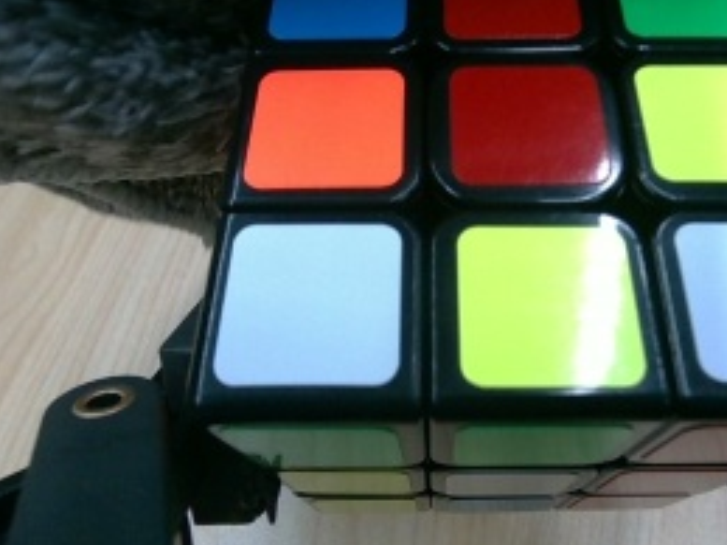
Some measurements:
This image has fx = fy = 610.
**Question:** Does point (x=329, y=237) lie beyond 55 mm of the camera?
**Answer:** Yes.

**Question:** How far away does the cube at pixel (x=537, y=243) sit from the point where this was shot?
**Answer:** Approx. 65 mm.

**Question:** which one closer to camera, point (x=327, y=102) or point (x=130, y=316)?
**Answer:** Point (x=327, y=102).

